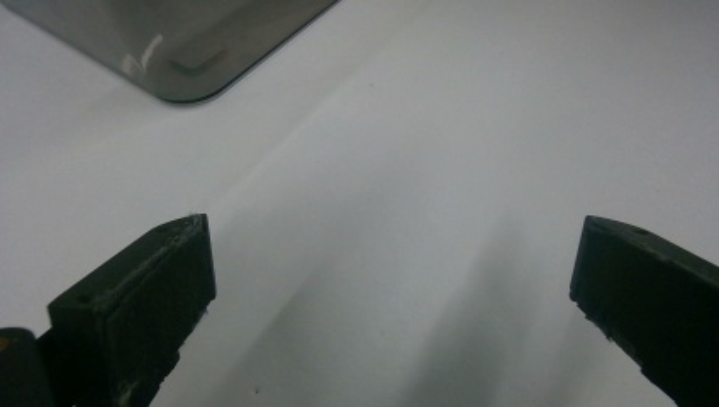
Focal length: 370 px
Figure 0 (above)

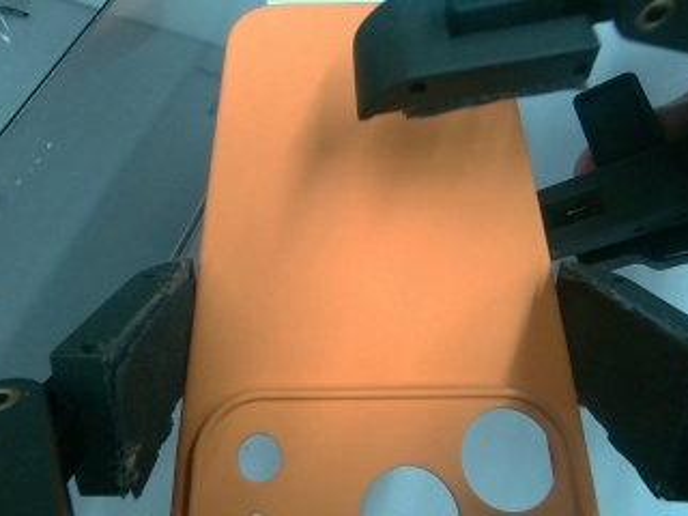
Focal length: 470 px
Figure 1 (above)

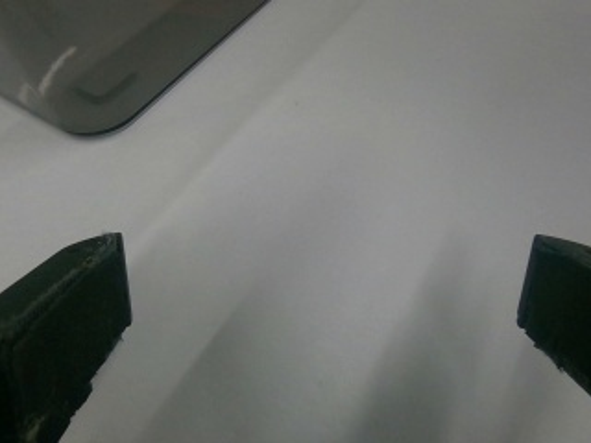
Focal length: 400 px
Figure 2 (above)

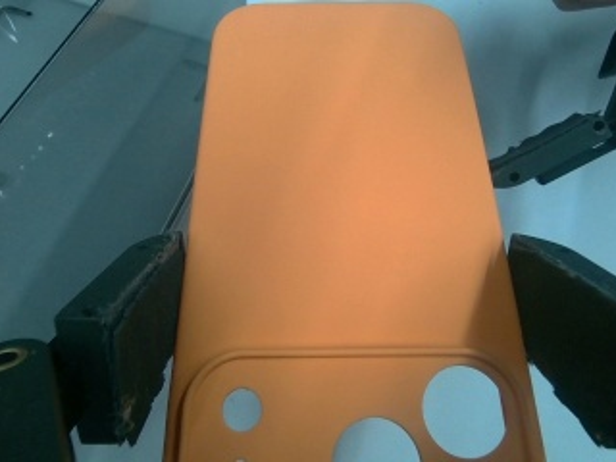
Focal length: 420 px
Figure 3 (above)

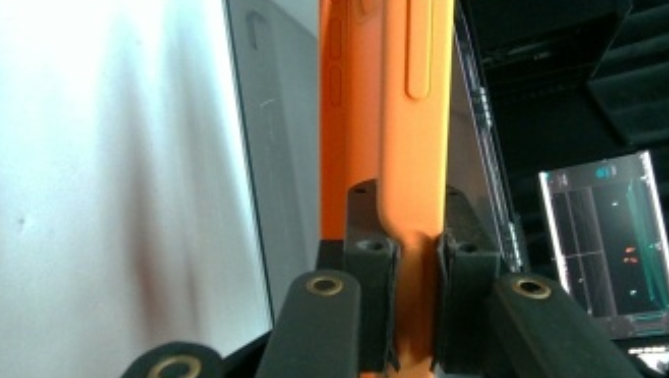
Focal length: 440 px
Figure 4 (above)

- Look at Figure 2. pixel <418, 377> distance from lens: 11.7 centimeters.
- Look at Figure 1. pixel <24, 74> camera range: 21.1 centimeters.
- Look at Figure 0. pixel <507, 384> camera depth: 11.2 centimeters.
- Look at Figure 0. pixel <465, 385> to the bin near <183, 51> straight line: 19.4 centimeters.
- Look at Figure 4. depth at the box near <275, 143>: 22.3 centimeters.
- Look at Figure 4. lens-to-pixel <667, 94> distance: 176.1 centimeters.
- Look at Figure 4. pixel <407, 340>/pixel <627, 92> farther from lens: Pixel <627, 92>.
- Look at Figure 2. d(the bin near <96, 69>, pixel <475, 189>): 17.4 centimeters.
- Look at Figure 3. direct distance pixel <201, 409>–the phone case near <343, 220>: 4.6 centimeters.
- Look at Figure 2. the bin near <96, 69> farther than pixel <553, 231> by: 4.3 centimeters.
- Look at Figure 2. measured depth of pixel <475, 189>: 15.0 centimeters.
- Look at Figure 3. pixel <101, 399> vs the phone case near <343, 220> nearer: Pixel <101, 399>.
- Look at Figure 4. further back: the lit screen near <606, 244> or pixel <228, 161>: The lit screen near <606, 244>.
